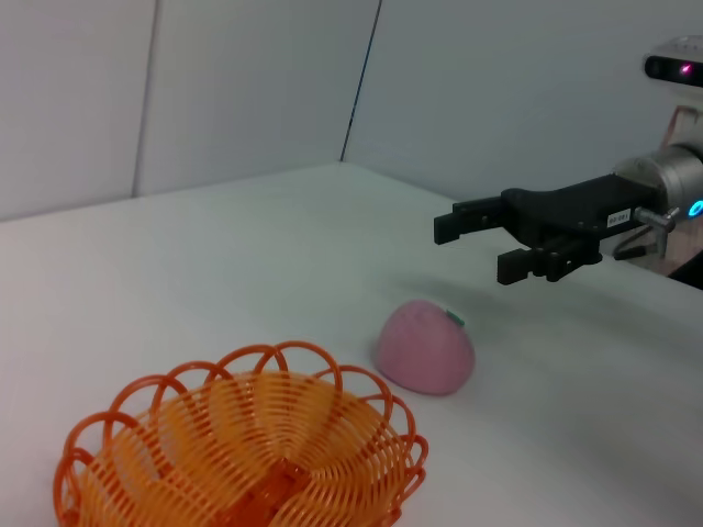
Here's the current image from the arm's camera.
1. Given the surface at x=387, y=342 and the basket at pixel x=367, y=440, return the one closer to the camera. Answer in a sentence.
Checking the surface at x=387, y=342 against the basket at pixel x=367, y=440, the one with less depth is the basket at pixel x=367, y=440.
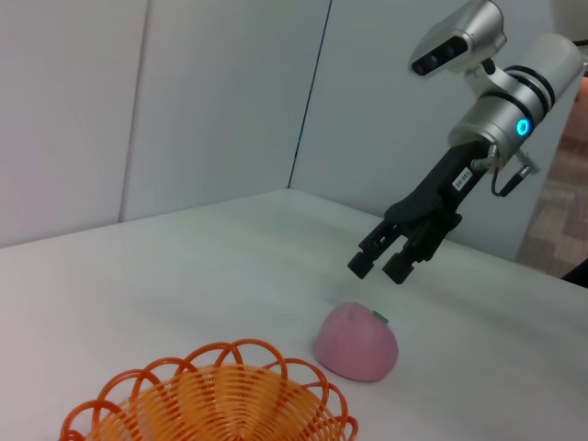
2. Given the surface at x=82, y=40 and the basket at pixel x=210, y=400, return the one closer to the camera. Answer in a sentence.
Checking the surface at x=82, y=40 against the basket at pixel x=210, y=400, the one with less depth is the basket at pixel x=210, y=400.
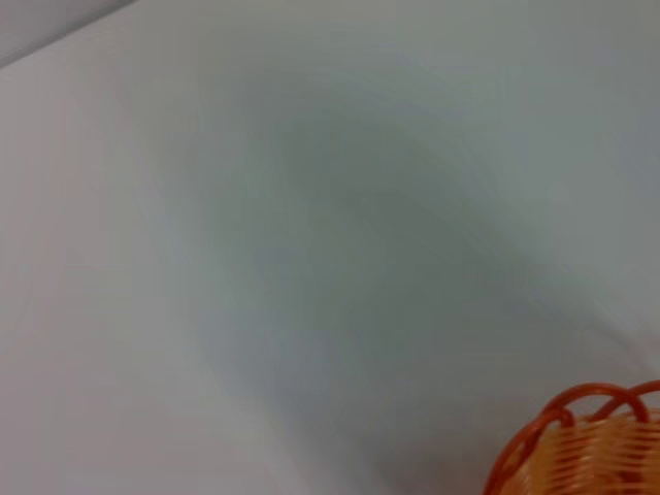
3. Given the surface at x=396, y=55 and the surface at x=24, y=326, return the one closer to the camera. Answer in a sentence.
Checking the surface at x=396, y=55 against the surface at x=24, y=326, the one with less depth is the surface at x=24, y=326.
